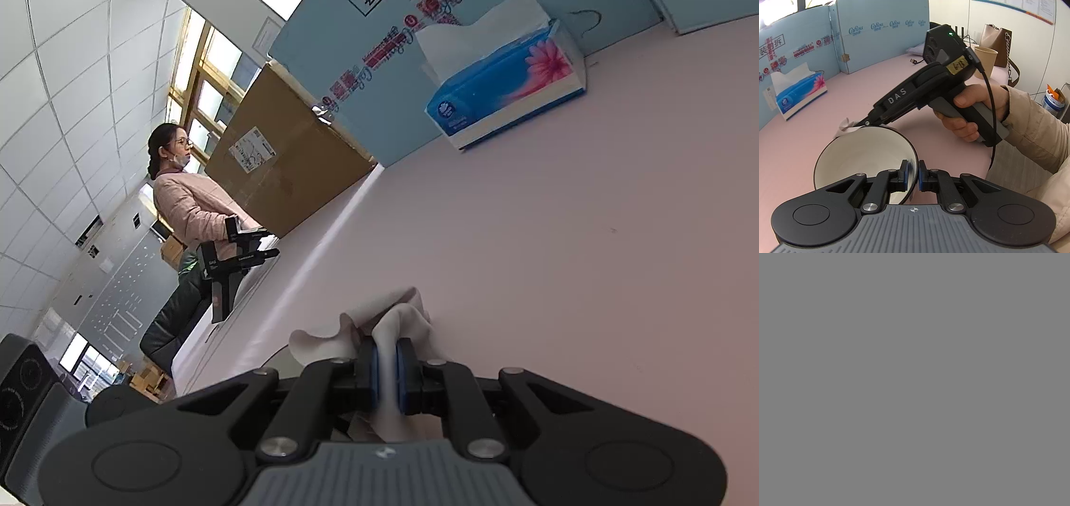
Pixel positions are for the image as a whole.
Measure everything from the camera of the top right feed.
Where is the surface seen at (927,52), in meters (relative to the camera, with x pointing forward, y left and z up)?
(0.199, -0.021, 0.119)

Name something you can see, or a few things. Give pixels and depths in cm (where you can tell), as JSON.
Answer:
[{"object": "paper cup", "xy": [985, 58], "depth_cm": 34.6}, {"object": "brown bag", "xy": [999, 47], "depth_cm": 45.0}, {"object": "blue tissue box", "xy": [801, 95], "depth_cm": 28.9}, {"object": "white bowl", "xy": [868, 153], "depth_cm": 17.1}, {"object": "crumpled white tissue", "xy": [845, 127]}]

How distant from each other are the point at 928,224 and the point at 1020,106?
21.4cm

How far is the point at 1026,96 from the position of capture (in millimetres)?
179

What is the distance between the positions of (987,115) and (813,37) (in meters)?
0.53

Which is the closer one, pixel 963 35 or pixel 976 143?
pixel 976 143

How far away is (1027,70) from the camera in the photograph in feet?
4.54

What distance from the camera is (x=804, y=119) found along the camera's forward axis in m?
0.28

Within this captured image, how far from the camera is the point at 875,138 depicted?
16.8cm

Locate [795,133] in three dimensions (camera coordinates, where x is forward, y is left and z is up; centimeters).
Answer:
(24.1, 26.0, -0.7)

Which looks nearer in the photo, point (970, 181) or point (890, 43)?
point (970, 181)

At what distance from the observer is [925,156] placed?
0.20 meters

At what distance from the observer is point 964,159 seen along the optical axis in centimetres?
19.6

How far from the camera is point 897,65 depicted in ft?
1.57

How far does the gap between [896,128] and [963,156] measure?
119 mm

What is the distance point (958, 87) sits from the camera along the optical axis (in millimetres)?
175

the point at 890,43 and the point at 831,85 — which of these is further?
the point at 890,43

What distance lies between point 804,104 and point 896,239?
0.41m
